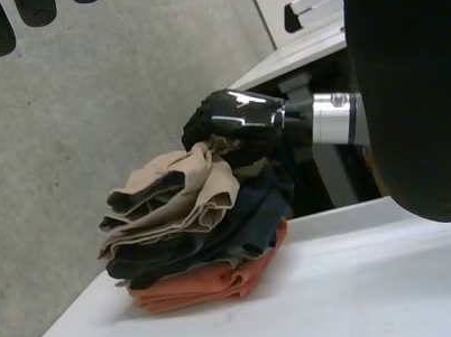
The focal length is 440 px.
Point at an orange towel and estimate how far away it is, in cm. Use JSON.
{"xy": [214, 282], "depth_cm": 56.8}
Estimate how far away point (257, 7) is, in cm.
252.3
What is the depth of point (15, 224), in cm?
80.2
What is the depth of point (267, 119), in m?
0.54
